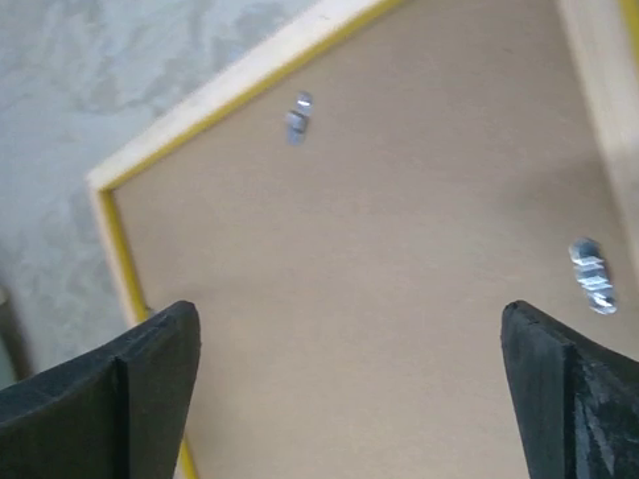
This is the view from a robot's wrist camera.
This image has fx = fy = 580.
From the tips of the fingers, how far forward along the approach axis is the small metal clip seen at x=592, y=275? About 2.9 centimeters
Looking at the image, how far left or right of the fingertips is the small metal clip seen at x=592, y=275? Right by 7.8 centimeters
